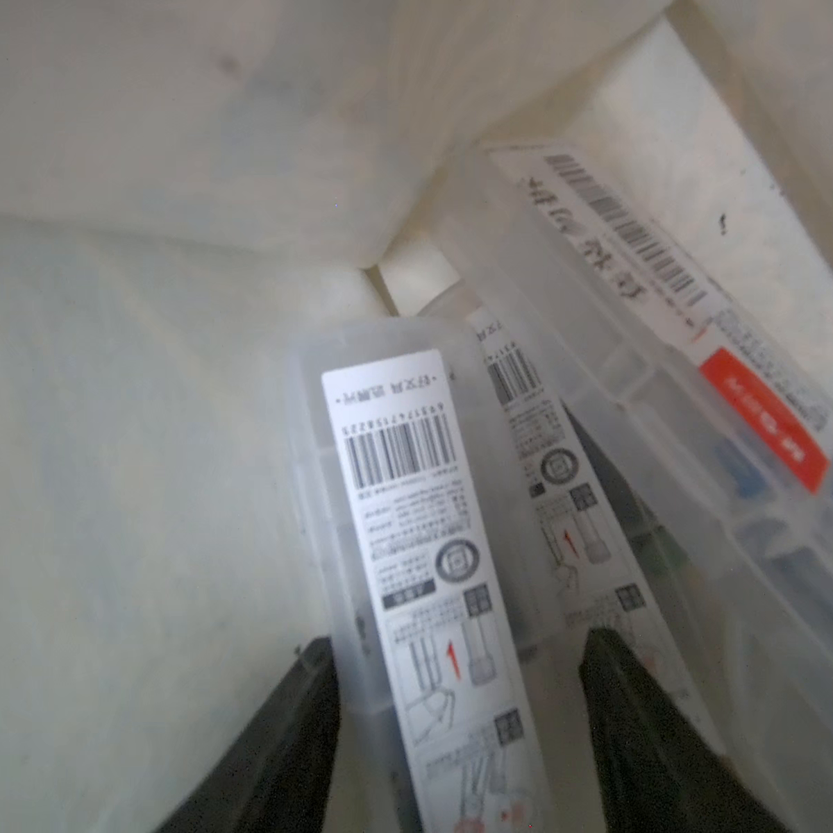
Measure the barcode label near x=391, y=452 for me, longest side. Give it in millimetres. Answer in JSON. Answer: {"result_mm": 21}
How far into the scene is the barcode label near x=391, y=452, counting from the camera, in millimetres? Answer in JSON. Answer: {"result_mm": 94}
